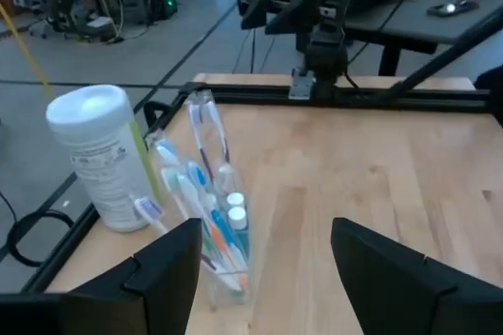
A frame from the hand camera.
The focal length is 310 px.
**Can u tell how long the canister is
(in cm) Leave out the unit.**
22.9

**the canister how wide
(in cm) Leave out the unit.**
9.0

**Find the depth of the canister. (in cm) Leave out the unit.**
41.2

